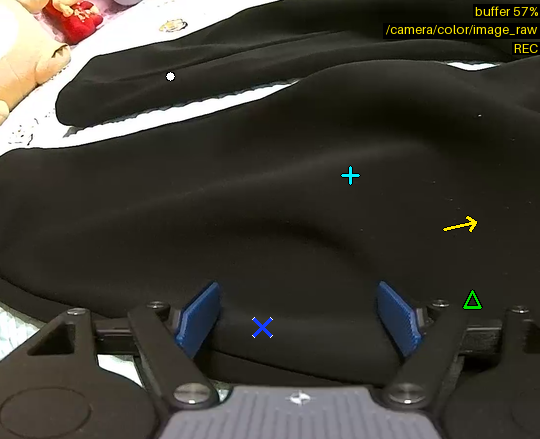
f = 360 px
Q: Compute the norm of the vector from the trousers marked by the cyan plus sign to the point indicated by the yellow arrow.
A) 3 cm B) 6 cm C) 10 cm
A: B)
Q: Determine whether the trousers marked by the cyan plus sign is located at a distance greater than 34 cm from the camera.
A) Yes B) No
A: B)
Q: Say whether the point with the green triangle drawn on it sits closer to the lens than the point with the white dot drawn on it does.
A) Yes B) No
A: A)
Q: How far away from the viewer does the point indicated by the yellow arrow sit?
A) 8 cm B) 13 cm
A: B)
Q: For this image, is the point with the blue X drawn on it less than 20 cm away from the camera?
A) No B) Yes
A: B)
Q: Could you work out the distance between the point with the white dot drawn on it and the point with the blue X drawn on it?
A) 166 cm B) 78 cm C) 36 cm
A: C)
